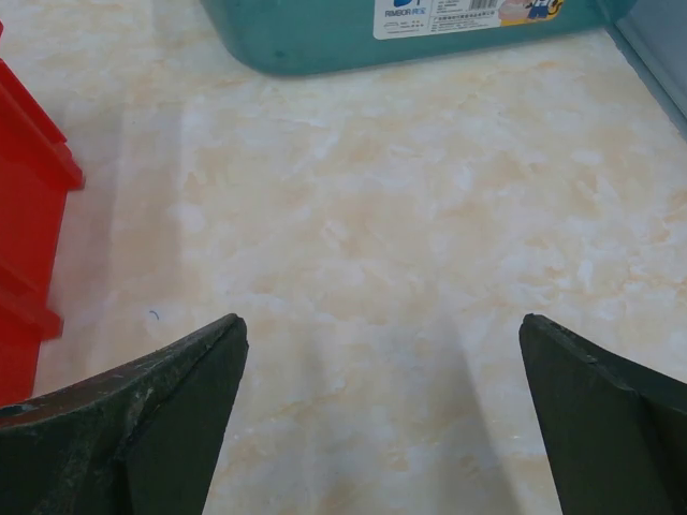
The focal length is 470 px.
The gripper's remaining advance to be level with the red bin @ (11, 171) is 8.4 centimetres.
To line the gripper up with the red bin @ (11, 171), it needs to move 17.0 centimetres to the left.
